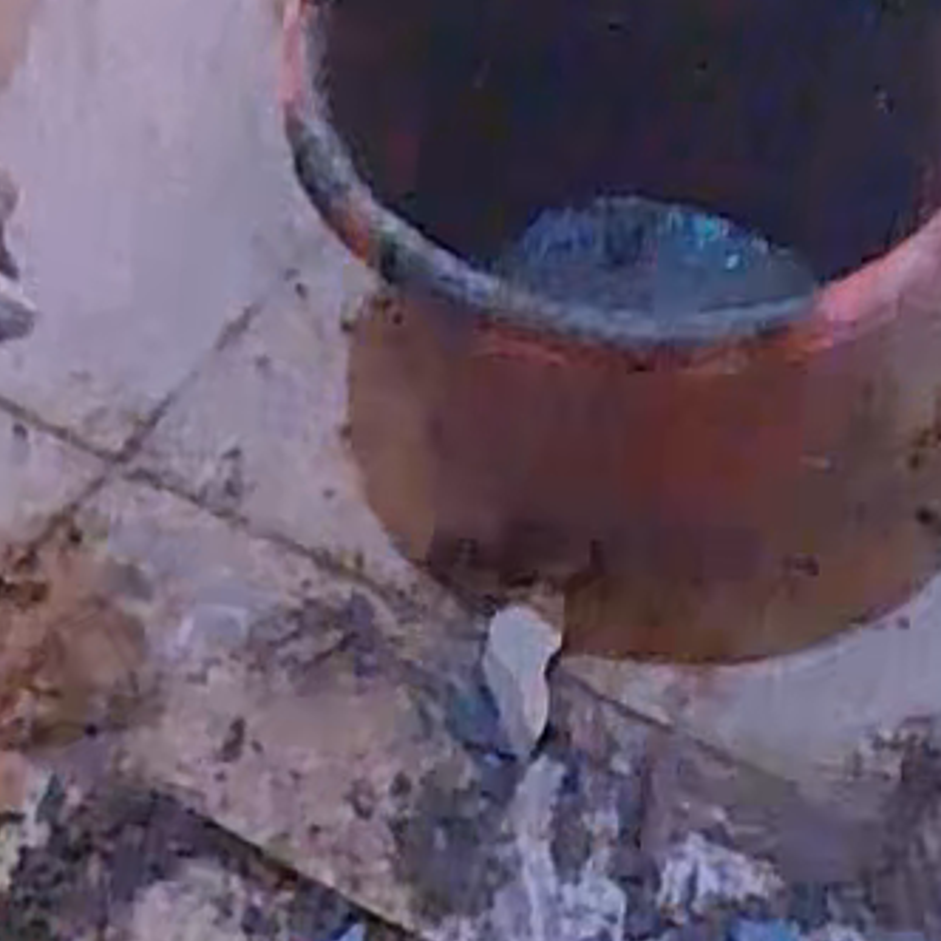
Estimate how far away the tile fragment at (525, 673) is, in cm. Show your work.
Opposite edges: (531, 604), (508, 755)
True size ≈ 5.3 cm
Size in the image = √((531 - 508)² + (755 - 604)²) = 153 px
Focal length ≈ 1870 px
Distance from the camera = focal length × true size / size in the image = 1870 × 5.3 / 153 = 64.8 cm
